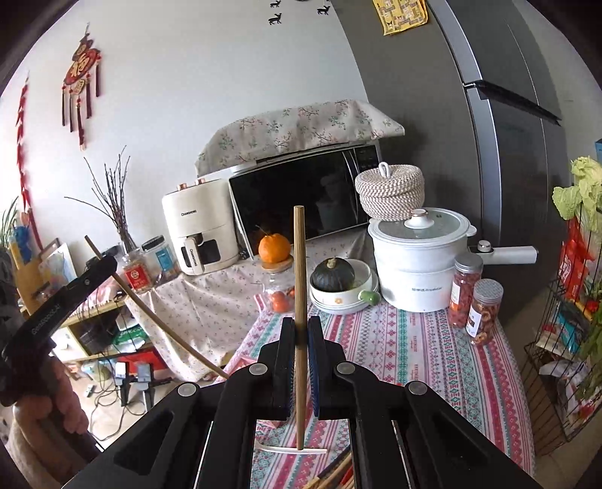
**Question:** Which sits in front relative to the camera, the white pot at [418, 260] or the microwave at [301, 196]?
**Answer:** the white pot

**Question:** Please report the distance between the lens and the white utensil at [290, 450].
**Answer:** 26.6cm

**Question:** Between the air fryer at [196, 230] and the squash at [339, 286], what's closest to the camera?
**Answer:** the squash

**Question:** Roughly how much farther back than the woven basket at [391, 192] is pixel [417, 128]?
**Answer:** 16.1cm

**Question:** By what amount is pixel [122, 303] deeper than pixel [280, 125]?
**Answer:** 15.6cm

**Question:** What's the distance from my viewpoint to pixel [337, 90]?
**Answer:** 78.5cm

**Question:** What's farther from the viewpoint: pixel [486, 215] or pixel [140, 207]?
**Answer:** pixel [140, 207]

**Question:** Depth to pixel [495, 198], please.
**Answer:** 41.6cm

